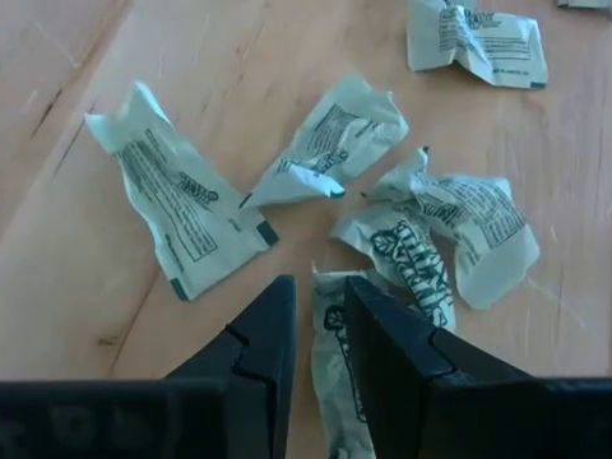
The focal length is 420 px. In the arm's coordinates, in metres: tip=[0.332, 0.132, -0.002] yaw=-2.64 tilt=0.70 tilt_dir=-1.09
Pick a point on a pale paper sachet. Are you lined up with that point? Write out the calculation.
Pale paper sachet: pixel (211, 235)
Going straight down, the gripper lands at: (330, 298)
Offset right in the image: about -0.032 m
Offset up in the image: about 0.018 m
Image right, in the arm's axes = (cos(yaw), sin(yaw)) = (cos(-2.64), sin(-2.64)) = (-0.877, -0.481)
Image up, in the arm's axes = (-sin(yaw), cos(yaw)) = (0.481, -0.877)
Move = offset right * image right + offset up * image up = -0.032 * (-0.877, -0.481) + 0.018 * (0.481, -0.877) = (0.037, 0.000) m
New position = tip + move = (0.332, 0.132) + (0.037, 0.000) = (0.369, 0.132) m
Length of the move = sqrt(0.037^2 + 0.000^2) = 0.037 m
Lined up (within 0.02 m)? 0.037 >= 0.02, so no
